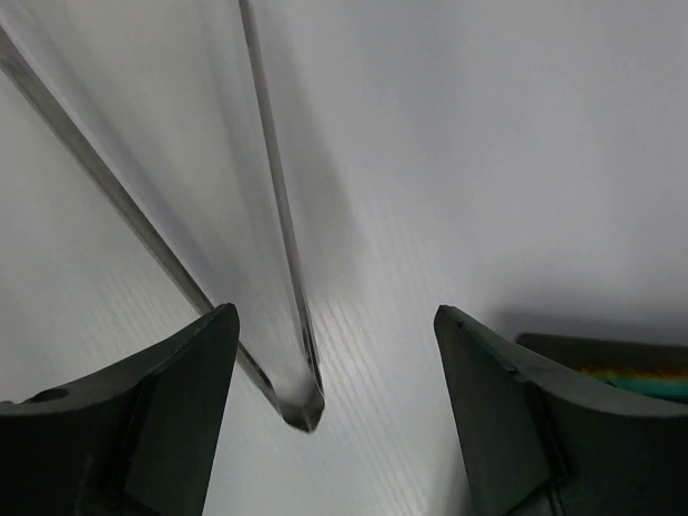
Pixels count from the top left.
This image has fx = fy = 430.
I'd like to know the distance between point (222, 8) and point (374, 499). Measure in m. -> The actual distance between point (222, 8) and point (374, 499) is close to 0.264 meters.
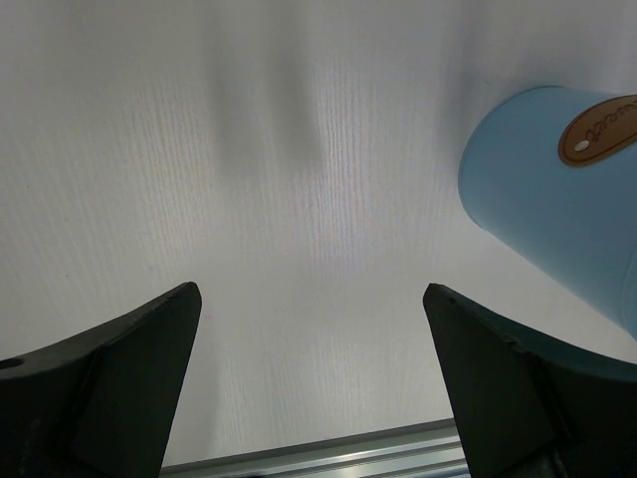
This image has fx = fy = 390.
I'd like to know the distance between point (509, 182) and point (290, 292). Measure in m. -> The actual distance between point (509, 182) and point (290, 292) is close to 0.159 meters.
